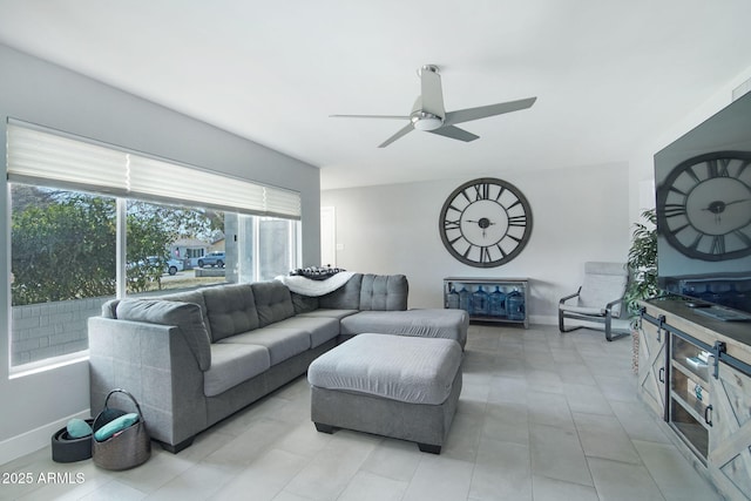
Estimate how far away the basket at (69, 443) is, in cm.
195.2
